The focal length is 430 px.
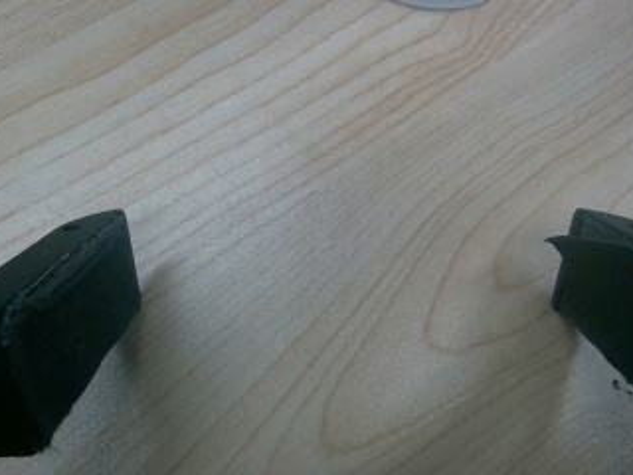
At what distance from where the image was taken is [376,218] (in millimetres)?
107

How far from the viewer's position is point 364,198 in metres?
0.109

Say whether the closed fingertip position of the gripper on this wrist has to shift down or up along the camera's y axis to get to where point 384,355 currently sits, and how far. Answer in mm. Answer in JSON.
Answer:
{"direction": "down", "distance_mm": 24}

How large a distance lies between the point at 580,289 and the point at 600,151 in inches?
2.13

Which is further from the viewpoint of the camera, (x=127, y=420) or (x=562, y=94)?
(x=562, y=94)

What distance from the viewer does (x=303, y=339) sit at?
9.6 centimetres

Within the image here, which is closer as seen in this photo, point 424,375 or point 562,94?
point 424,375

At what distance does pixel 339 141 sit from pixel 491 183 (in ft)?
0.135

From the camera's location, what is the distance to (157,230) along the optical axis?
0.346 ft

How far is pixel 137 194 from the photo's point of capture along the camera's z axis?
109 mm

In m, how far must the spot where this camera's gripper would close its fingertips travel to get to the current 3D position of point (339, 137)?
0.029

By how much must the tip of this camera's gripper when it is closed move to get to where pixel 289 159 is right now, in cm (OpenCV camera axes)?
(-1.6, -2.3, 0.1)

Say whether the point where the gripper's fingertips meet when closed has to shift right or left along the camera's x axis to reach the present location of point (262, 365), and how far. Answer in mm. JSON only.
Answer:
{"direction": "left", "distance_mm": 21}

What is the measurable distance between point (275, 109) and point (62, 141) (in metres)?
0.058

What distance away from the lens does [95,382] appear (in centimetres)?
9.3

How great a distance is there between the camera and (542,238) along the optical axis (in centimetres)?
10.6

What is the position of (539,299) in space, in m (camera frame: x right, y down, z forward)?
(0.052, 0.015, 0.100)

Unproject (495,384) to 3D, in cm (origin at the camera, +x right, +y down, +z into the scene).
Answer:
(3.9, 3.2, 9.3)

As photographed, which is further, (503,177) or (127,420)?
(503,177)

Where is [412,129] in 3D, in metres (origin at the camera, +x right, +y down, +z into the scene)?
(0.026, -0.029, 0.116)

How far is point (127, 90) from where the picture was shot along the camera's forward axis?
4.74 inches

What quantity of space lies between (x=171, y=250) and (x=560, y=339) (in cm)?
9.3

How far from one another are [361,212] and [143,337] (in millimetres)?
59

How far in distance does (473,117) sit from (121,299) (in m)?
0.099

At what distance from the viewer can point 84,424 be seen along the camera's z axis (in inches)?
3.53
